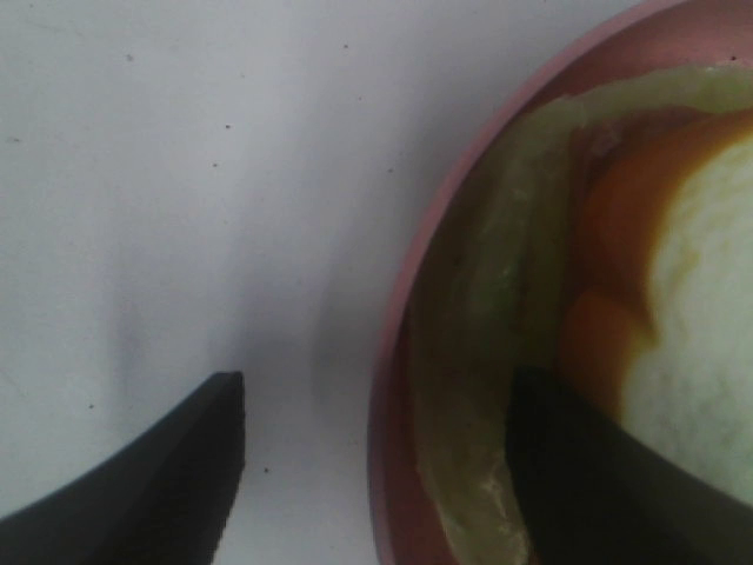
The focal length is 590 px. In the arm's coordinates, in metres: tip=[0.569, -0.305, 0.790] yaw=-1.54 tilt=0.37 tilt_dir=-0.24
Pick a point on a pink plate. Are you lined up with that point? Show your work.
Pink plate: at (394, 389)
Spot straight below the gripper: (359, 376)
Offset right in the picture ≈ 0.006 m
Offset up in the picture ≈ 0.002 m
Picture right, in the arm's axes = (cos(yaw), sin(yaw)) = (cos(-1.54), sin(-1.54)) = (0.031, -1.000)
Picture up, in the arm's axes = (-sin(yaw), cos(yaw)) = (1.000, 0.031)
Move = offset right × picture right + offset up × picture up = 0.006 × (0.031, -1.000) + 0.002 × (1.000, 0.031) = (0.002, -0.006) m
Target = tip + move = (0.569, -0.305) + (0.002, -0.006) = (0.571, -0.311) m
Distance to move = √(0.002² + (-0.006)²) = 0.006 m
Lined up (within 0.02 m)? 0.006 < 0.02, so yes
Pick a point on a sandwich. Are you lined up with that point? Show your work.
Sandwich: at (706, 353)
Spot straight below the gripper: (359, 376)
Offset right in the picture ≈ 0.057 m
Offset up in the picture ≈ 0.015 m
Picture right, in the arm's axes = (cos(yaw), sin(yaw)) = (cos(-1.54), sin(-1.54)) = (0.031, -1.000)
Picture up, in the arm's axes = (-sin(yaw), cos(yaw)) = (1.000, 0.031)
Move = offset right × picture right + offset up × picture up = 0.057 × (0.031, -1.000) + 0.015 × (1.000, 0.031) = (0.017, -0.057) m
Target = tip + move = (0.569, -0.305) + (0.017, -0.057) = (0.586, -0.362) m
Distance to move = √(0.017² + (-0.057)²) = 0.059 m
Lined up (within 0.02 m)? 0.059 ≥ 0.02, so no
